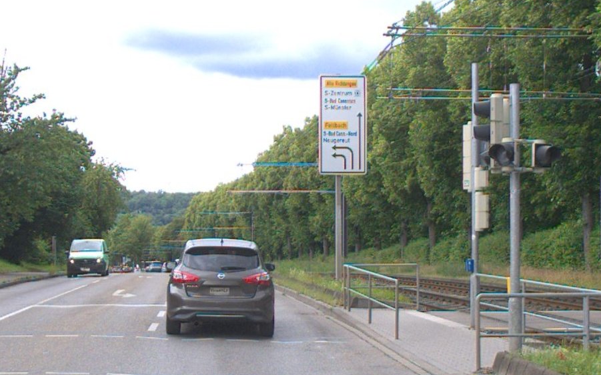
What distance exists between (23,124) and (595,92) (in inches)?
1054

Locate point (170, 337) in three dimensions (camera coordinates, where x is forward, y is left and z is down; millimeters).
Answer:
(16926, 2064, 2272)

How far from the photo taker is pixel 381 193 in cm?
6945

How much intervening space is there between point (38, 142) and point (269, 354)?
38264mm

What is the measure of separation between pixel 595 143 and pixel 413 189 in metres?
23.8

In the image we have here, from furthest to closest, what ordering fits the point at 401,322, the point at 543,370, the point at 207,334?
the point at 401,322 > the point at 207,334 > the point at 543,370

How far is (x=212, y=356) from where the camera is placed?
47.3 ft

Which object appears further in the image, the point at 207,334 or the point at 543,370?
the point at 207,334

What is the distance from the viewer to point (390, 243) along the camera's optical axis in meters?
79.4

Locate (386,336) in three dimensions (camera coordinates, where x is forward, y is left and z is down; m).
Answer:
(17.26, -1.38, 2.29)

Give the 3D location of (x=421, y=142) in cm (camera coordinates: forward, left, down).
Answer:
(5542, -618, -219)

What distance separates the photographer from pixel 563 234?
42424 millimetres

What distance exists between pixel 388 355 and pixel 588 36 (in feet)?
81.5

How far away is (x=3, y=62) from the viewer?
50.7m

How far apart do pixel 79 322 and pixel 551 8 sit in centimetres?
2559

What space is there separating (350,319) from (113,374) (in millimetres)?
8810

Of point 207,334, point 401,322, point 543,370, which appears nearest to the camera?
point 543,370

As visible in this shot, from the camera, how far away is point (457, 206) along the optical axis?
5629 cm

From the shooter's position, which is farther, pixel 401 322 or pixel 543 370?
pixel 401 322

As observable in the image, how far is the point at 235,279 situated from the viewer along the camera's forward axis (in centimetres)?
1654

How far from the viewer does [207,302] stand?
1641cm

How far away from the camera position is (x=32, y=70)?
51.0 meters
